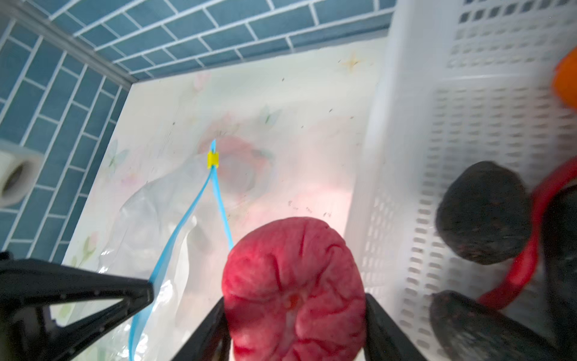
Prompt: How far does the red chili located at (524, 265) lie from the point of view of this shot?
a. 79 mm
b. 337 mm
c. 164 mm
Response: c

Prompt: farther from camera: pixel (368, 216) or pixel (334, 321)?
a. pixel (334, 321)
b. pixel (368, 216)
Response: b

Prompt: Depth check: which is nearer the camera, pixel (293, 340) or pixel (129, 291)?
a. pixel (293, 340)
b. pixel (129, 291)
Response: a

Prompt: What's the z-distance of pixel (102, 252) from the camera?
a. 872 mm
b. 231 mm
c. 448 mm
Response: c

